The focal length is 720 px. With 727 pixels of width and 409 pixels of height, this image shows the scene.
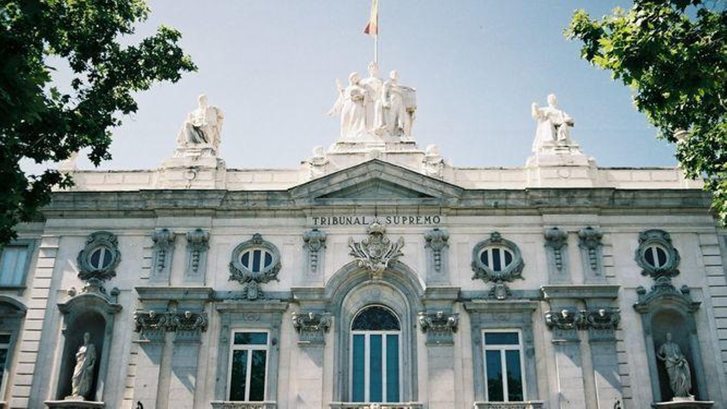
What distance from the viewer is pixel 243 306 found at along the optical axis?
23.4m

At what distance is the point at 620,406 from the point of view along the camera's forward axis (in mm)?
21734

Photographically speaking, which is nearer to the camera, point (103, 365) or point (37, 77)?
point (37, 77)

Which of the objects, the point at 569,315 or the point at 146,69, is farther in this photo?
the point at 569,315

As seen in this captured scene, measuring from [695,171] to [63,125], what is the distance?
15.8 metres

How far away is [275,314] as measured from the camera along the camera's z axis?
23.4 m

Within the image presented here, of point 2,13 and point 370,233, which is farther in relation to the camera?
point 370,233

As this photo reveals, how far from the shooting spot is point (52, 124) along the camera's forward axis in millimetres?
15602

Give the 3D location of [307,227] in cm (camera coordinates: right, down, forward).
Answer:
(-190, 80, 2469)

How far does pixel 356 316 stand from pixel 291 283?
2379mm

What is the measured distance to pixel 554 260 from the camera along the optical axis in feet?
78.4

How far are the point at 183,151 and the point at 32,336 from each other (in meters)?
7.97

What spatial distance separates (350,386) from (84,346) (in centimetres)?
866

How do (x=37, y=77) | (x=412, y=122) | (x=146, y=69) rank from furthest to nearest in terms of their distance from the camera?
(x=412, y=122) > (x=146, y=69) > (x=37, y=77)

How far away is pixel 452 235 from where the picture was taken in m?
24.5

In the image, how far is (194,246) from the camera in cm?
2441

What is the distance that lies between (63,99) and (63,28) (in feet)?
6.10

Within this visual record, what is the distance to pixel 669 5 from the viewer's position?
50.6ft

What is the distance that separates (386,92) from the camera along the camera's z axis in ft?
88.2

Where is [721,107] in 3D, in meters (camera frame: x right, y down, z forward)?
(8.46, -2.30, 17.03)

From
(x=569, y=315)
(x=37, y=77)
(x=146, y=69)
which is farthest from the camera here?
(x=569, y=315)

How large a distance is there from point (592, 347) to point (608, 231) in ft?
13.6

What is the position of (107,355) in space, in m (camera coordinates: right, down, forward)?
(-8.22, 4.84, 23.12)
